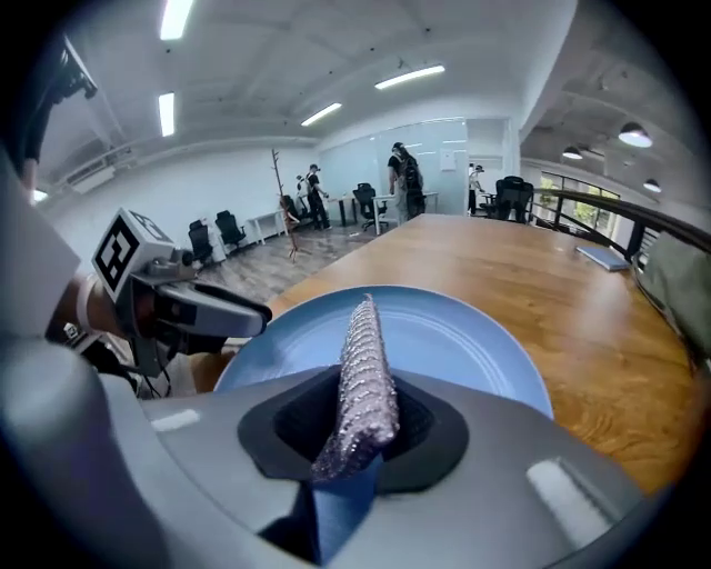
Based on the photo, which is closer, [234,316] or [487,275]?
[234,316]

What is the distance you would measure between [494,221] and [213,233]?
434.0 cm

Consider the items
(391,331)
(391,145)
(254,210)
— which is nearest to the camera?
(391,331)

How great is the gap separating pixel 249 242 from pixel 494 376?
4.782 meters

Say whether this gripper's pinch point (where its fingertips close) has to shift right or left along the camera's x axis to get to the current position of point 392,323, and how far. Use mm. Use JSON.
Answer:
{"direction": "right", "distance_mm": 49}

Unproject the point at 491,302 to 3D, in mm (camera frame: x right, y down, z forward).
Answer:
(184, 23, 191)

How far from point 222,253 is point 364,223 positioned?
3.276 meters

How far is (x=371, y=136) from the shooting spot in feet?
10.446

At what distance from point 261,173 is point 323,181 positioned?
1775mm

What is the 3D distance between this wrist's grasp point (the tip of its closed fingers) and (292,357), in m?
0.080

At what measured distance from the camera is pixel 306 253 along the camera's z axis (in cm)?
271.3

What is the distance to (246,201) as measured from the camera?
351.5 centimetres

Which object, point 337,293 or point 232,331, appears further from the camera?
point 337,293

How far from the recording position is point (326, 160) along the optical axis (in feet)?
13.525

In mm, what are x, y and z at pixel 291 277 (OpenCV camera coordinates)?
(-814, -107, 2063)

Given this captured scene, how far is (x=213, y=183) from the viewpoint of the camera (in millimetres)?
2865

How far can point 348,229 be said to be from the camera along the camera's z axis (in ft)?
12.243

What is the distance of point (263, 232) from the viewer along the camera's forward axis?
392.6cm

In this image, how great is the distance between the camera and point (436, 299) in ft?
0.585

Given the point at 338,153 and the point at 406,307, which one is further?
the point at 338,153

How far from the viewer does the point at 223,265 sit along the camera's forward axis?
2952 mm

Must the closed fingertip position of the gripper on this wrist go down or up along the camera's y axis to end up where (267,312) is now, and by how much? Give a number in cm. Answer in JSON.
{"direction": "up", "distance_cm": 2.3}

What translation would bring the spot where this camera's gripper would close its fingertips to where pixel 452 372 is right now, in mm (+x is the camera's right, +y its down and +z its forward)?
(92, 23, 18)

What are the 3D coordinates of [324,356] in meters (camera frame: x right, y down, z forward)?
(-0.031, 0.071, 0.160)

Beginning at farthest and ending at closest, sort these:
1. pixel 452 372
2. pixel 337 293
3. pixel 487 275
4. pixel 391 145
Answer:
pixel 391 145 > pixel 487 275 > pixel 337 293 > pixel 452 372

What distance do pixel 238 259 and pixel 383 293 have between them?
3802mm

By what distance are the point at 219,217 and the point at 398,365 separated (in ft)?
14.597
